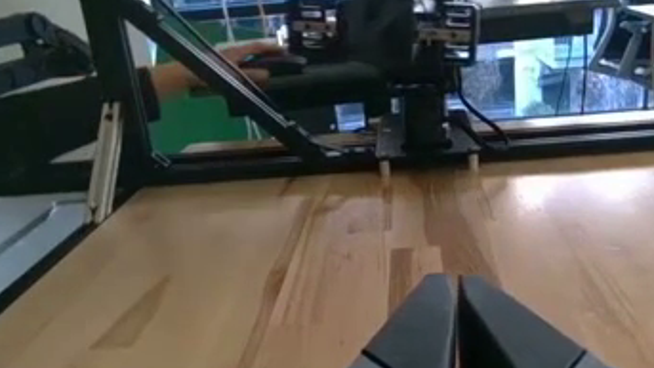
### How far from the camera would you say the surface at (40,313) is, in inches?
20.6 inches

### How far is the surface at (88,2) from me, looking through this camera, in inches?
29.0 inches

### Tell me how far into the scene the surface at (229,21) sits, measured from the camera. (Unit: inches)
137.9 inches

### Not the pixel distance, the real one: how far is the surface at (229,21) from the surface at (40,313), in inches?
124.1 inches

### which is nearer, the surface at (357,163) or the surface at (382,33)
the surface at (382,33)

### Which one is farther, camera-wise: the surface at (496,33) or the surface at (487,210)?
the surface at (496,33)

